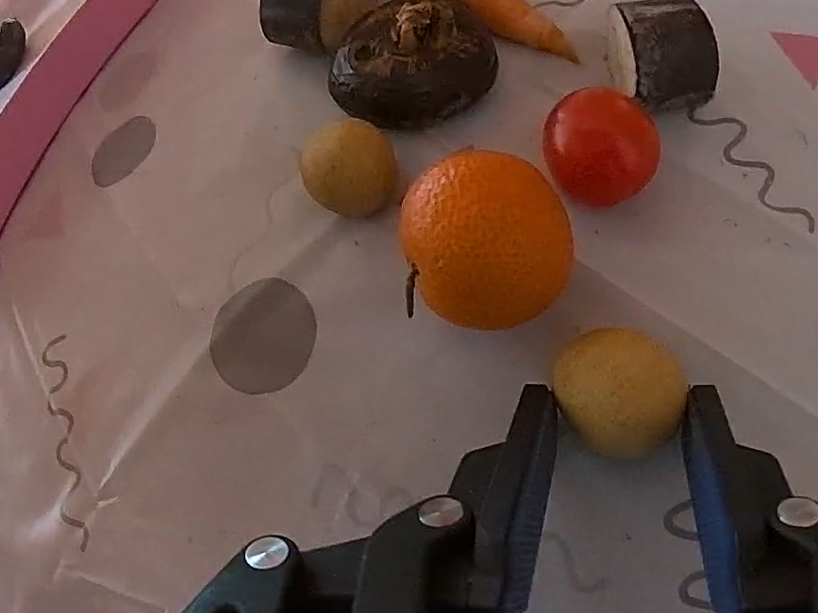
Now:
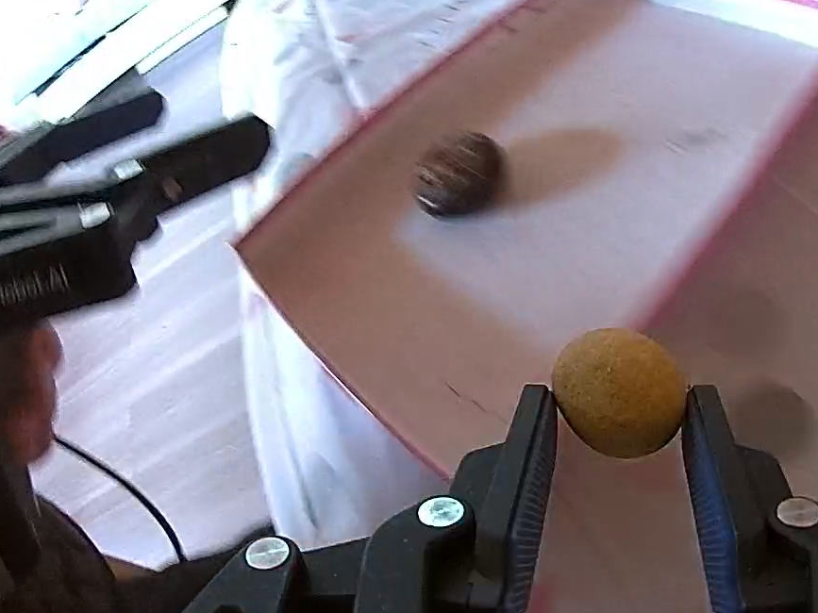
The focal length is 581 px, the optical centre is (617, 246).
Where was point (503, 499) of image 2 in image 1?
on the gripper
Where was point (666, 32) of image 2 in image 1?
out of view
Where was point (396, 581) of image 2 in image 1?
on the gripper
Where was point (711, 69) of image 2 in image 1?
out of view
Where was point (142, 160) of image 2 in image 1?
moved
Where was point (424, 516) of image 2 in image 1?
on the gripper
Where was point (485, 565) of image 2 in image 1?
on the gripper
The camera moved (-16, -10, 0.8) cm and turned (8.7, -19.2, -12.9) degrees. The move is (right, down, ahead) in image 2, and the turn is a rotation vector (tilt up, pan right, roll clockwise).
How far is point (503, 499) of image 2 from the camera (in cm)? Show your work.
Match in image 1: it moves with the camera, so can't triangulate
Depth by eye: about 7.9 cm
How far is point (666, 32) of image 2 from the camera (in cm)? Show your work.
Match in image 1: out of view, so can't triangulate
Depth by eye: about 33.7 cm
